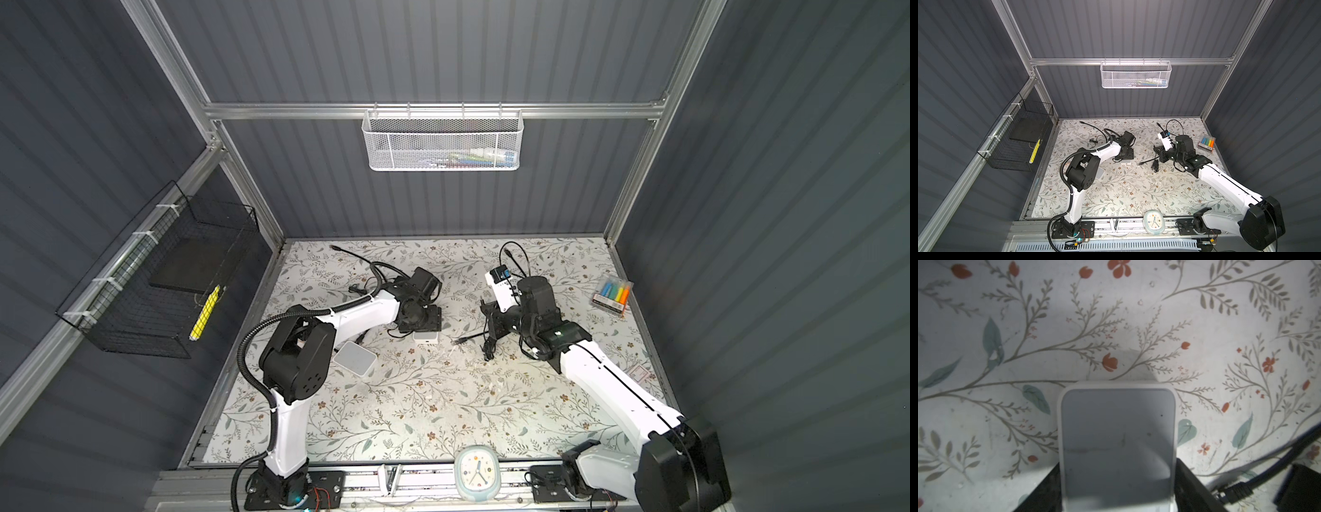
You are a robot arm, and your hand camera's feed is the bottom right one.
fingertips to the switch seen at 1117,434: 30 mm
